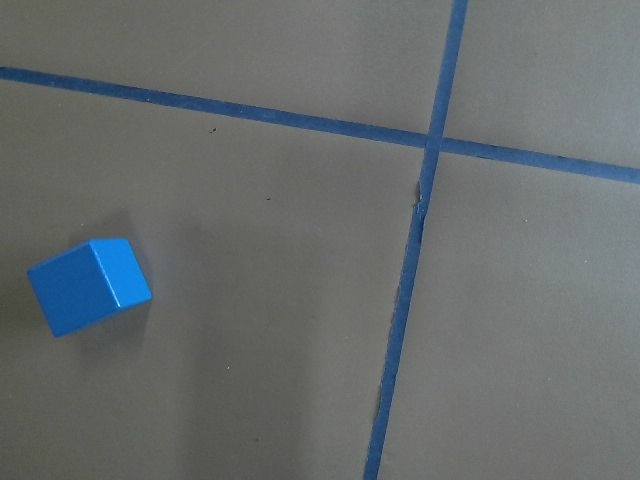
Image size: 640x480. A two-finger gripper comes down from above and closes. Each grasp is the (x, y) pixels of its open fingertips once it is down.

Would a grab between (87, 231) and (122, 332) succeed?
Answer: Yes

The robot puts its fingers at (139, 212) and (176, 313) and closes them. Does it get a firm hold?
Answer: No

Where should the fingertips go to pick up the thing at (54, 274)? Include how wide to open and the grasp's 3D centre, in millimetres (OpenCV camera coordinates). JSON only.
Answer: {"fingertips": [[52, 253], [137, 323]], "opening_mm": 80, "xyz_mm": [-161, 35, 329]}

